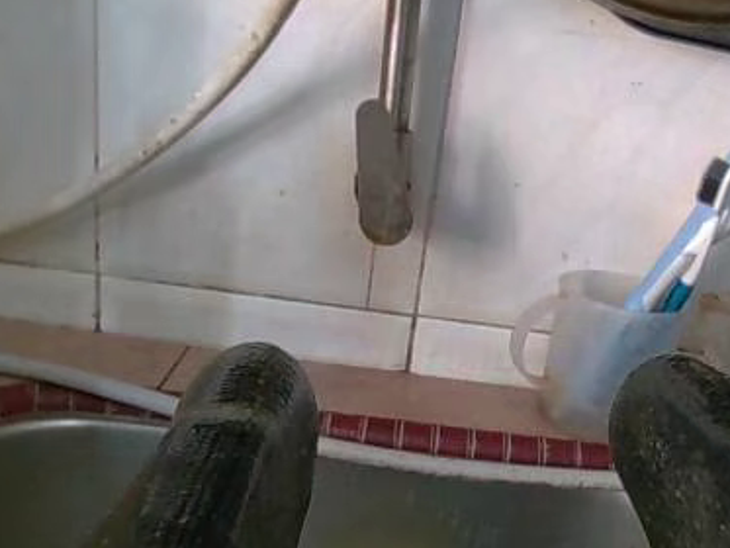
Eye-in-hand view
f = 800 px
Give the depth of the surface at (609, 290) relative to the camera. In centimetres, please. 43.7cm
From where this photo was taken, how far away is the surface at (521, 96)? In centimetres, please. 43.5cm
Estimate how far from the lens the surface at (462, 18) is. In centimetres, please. 42.5cm
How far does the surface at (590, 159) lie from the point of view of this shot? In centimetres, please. 44.3cm
